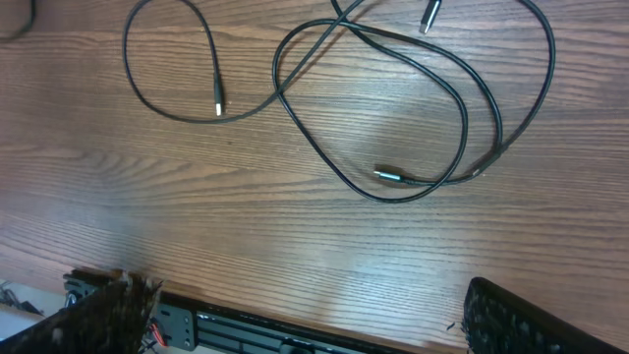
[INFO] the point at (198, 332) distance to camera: 45.3 centimetres
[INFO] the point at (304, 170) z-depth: 36.9 centimetres
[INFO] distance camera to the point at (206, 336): 45.1 centimetres
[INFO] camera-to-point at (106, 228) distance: 48.4 centimetres
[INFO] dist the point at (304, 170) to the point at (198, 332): 29.0 centimetres
